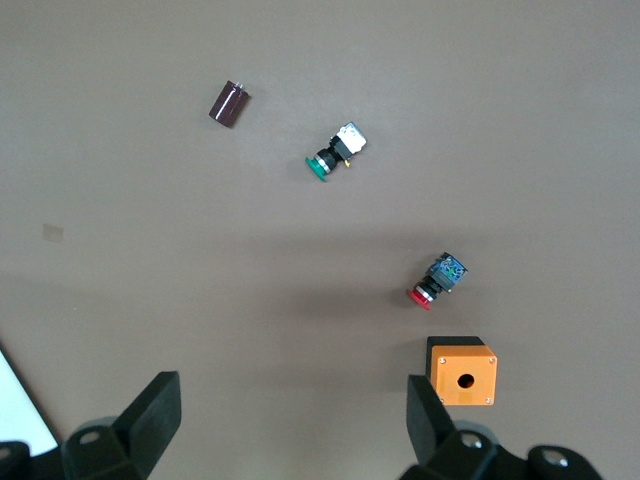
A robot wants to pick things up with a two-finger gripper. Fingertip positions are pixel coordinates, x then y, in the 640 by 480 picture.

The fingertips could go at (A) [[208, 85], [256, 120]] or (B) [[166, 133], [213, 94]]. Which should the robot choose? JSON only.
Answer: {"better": "A", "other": "misses"}

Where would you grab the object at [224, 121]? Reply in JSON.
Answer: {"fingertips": [[214, 95], [247, 116]]}

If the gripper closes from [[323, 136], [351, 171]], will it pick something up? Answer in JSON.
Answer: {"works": true}

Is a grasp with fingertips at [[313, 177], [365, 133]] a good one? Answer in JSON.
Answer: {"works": true}

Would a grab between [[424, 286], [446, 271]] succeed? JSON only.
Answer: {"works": false, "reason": "too_narrow"}

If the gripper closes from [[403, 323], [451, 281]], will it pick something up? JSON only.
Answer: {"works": false, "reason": "finger_hits_object"}

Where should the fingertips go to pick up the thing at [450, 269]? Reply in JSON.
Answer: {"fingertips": [[410, 300], [460, 258]]}

